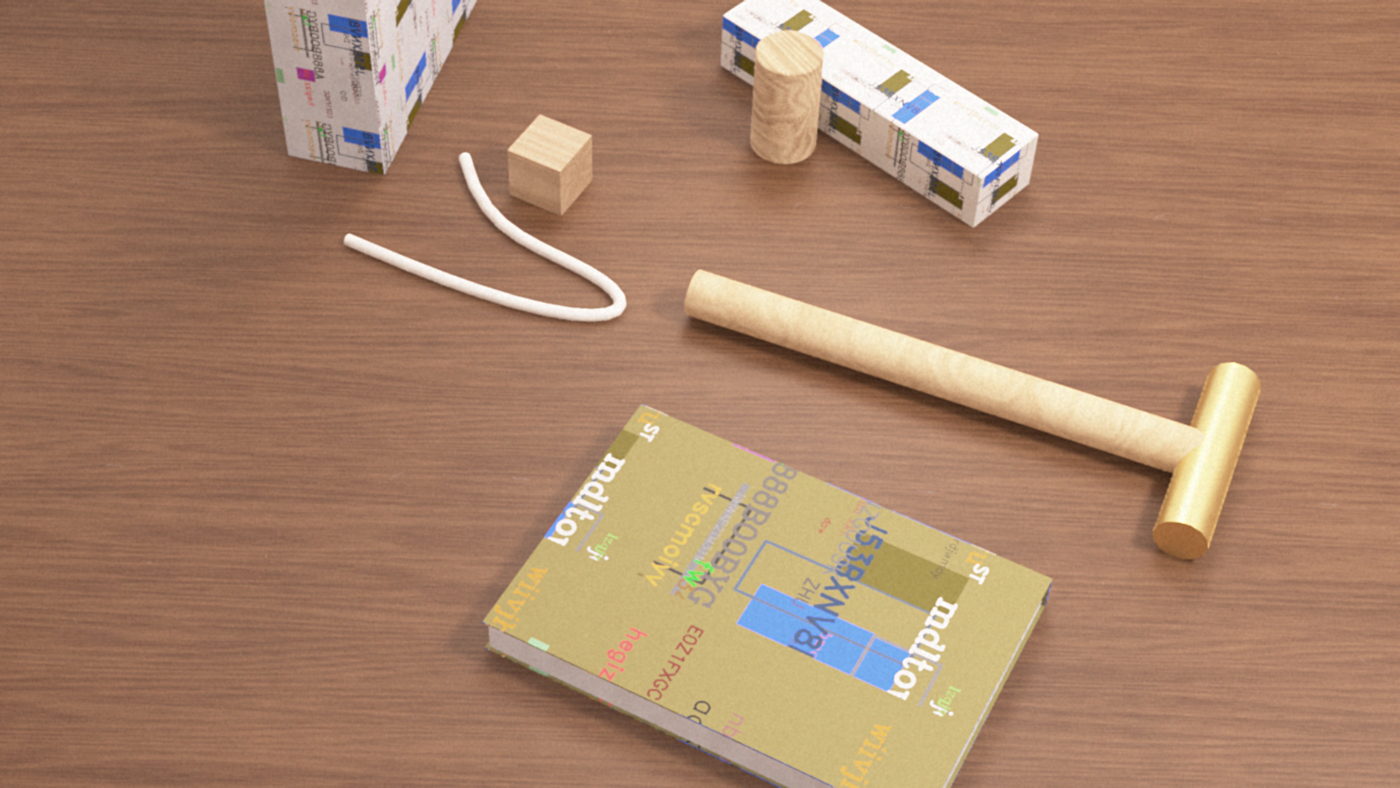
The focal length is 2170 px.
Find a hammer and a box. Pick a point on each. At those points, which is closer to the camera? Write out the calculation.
Hammer: pixel (1019, 398), depth: about 108.2 cm
Box: pixel (895, 109), depth: about 119.6 cm
Depths: 108.2 < 119.6
Closer: hammer
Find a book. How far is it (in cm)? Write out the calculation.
Pixel: (768, 615)
Edges: (551, 528), (988, 713)
Size in the image = sqrt((988 - 551)^2 + (713 - 528)^2) = 475 px
Physical size: about 22.1 cm
Depth = focal length * physical size / size in the image = 2170 * 22.1 / 475 = 101.0 cm
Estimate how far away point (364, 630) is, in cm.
100.7
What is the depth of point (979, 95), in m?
1.263
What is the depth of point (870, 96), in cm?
120.2
